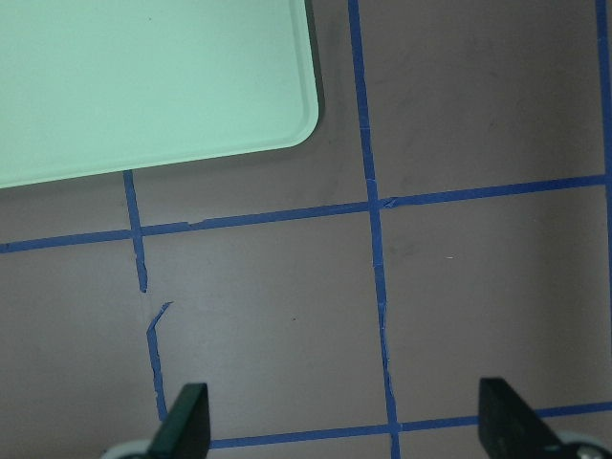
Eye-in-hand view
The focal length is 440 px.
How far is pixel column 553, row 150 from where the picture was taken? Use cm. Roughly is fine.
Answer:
Roughly 44 cm.
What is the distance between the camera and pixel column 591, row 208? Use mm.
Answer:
Roughly 449 mm.
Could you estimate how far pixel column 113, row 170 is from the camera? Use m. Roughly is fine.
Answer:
Roughly 0.44 m.
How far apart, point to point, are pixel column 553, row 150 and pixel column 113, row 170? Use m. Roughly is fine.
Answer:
Roughly 0.44 m.
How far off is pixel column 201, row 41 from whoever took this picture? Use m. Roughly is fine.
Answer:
Roughly 0.43 m.
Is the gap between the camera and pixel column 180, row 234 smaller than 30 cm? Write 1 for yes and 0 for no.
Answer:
0
